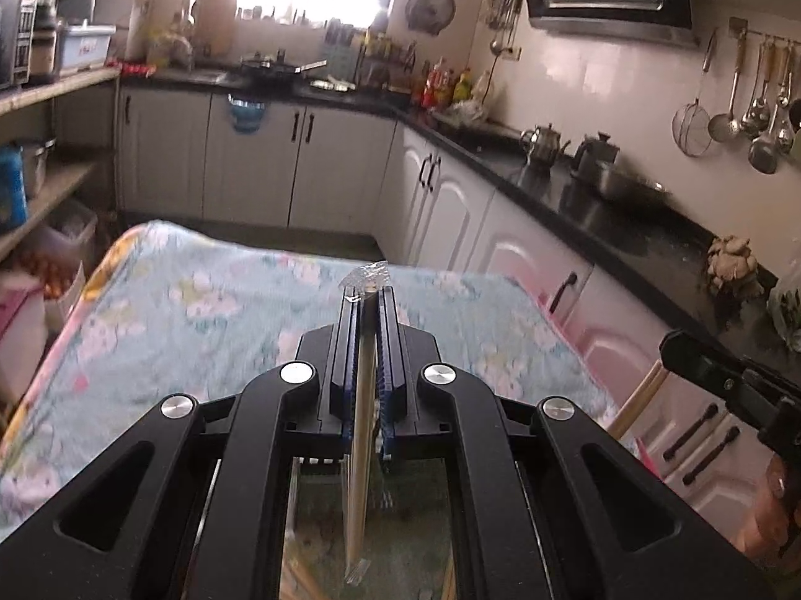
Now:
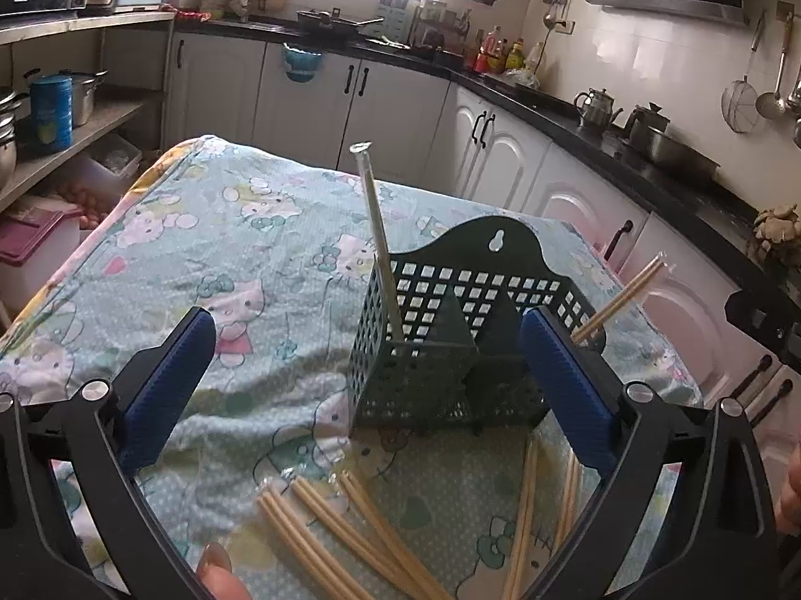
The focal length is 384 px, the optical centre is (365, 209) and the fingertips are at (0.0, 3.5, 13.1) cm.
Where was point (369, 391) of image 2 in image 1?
[306, 491]
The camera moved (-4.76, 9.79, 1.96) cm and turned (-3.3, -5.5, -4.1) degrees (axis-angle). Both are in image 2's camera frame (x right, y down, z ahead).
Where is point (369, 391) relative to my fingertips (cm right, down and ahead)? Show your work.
Same point in image 1: (306, 491)
Lens distortion: too large to triangulate
Depth ≈ 23.2 cm
Right of the camera ≈ 0.2 cm
Down from the camera ≈ 12.0 cm
From the fingertips = (right, down, depth) − fingertips = (0.2, 12.0, 23.2) − (0.0, 3.5, 13.1) = (0.2, 8.5, 10.1) cm
Would closing now pinch that exact spot? no
